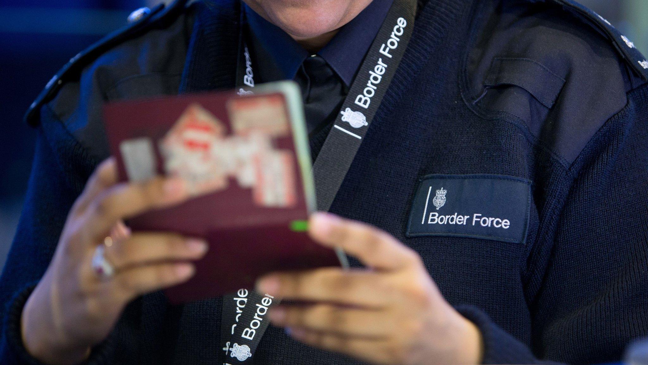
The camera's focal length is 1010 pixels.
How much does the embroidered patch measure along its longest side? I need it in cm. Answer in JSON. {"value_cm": 10.0}
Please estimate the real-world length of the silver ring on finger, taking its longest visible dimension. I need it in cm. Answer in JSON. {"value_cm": 2.1}
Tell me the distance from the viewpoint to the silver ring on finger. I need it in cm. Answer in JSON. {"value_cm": 62.5}
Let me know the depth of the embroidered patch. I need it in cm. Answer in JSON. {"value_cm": 85.4}
